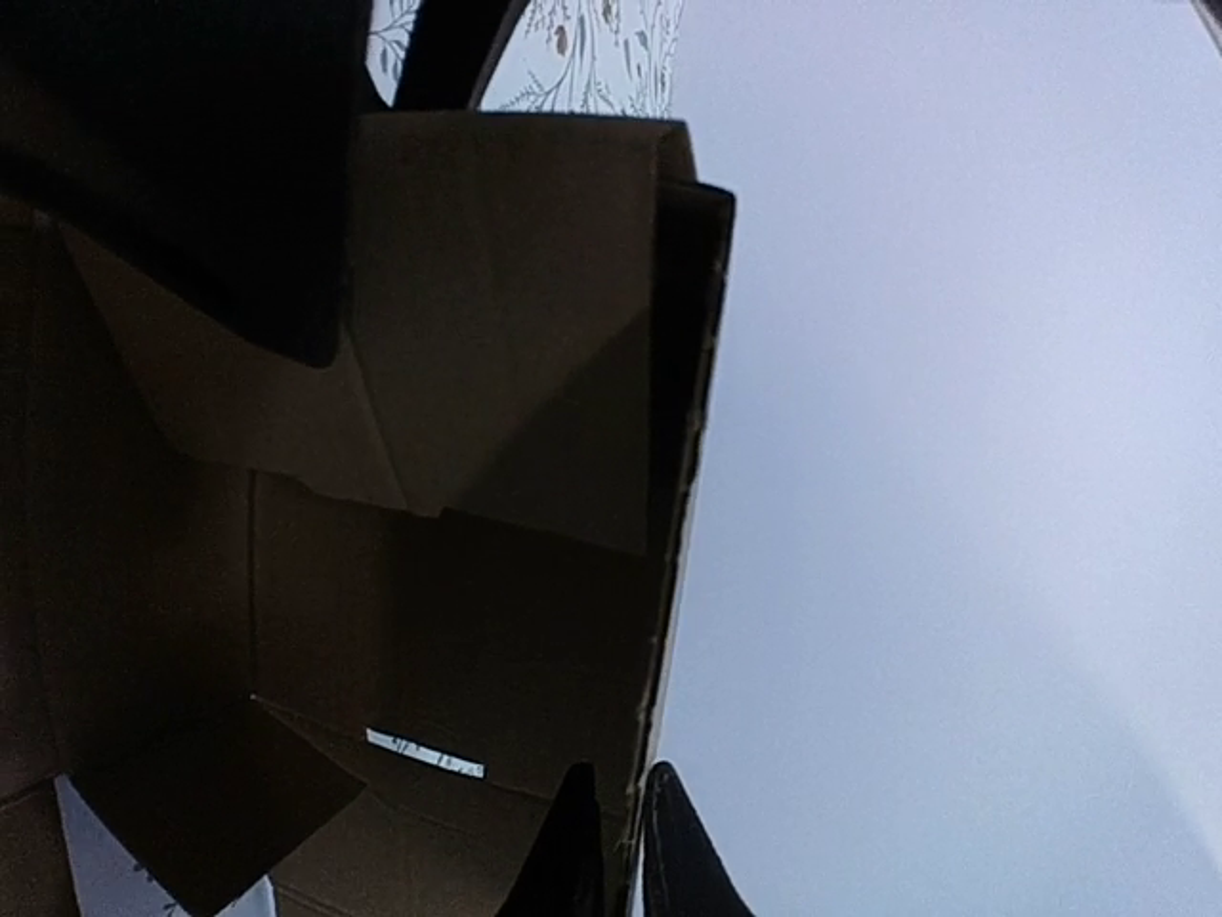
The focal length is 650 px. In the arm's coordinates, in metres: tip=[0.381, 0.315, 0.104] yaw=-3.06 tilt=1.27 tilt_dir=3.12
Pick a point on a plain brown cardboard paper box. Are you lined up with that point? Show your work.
Plain brown cardboard paper box: at (197, 606)
Going straight down, the gripper lands at: (197, 639)
Error right in the picture ~ 0.005 m
Error up in the picture ~ 0.007 m
Picture right, in the arm's axes = (cos(yaw), sin(yaw)) = (cos(-3.06), sin(-3.06)) = (-0.997, -0.082)
Picture up, in the arm's axes = (-sin(yaw), cos(yaw)) = (0.082, -0.997)
Move = error right * picture right + error up * picture up = 0.005 * (-0.997, -0.082) + 0.007 * (0.082, -0.997) = (-0.004, -0.007) m
New position = tip + move = (0.381, 0.315) + (-0.004, -0.007) = (0.377, 0.308) m
Length of the move = sqrt((-0.004)**2 + (-0.007)**2) = 0.008 m
Lined up (within 0.02 m)? 0.008 < 0.02, so yes
